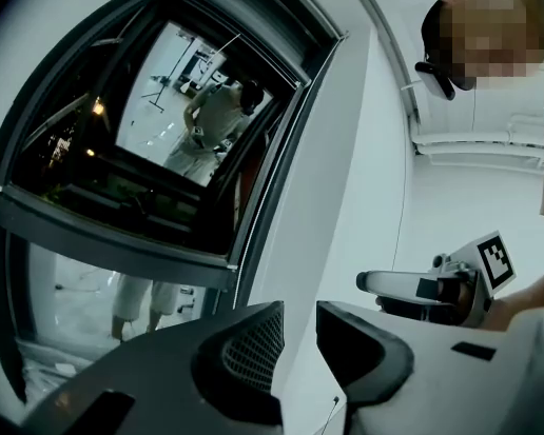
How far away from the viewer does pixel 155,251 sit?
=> roughly 0.37 m
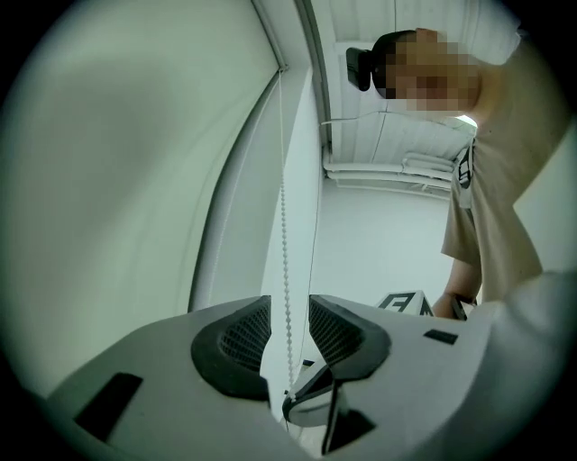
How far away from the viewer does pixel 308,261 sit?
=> roughly 0.87 m
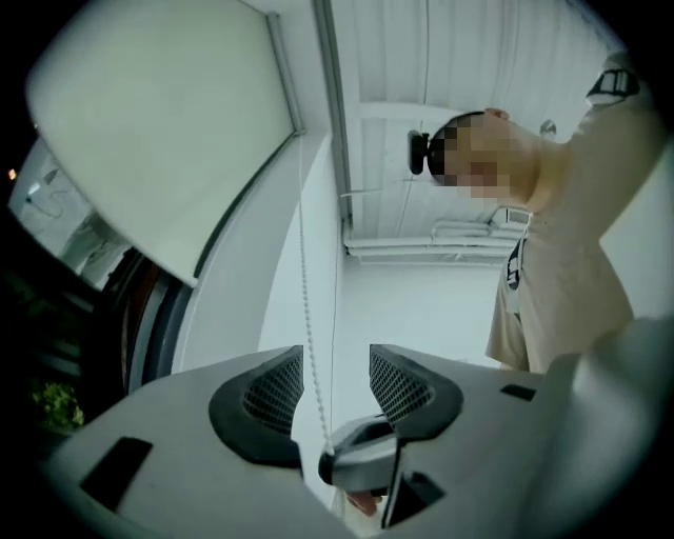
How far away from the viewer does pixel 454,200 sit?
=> roughly 1.45 m
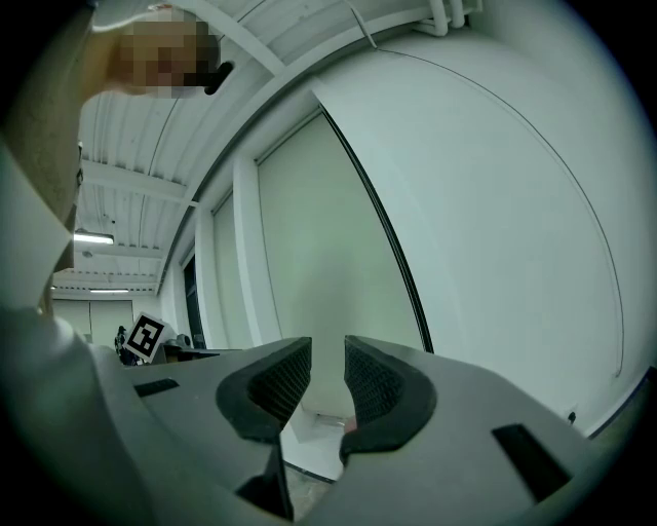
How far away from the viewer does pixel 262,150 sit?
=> roughly 1.18 m
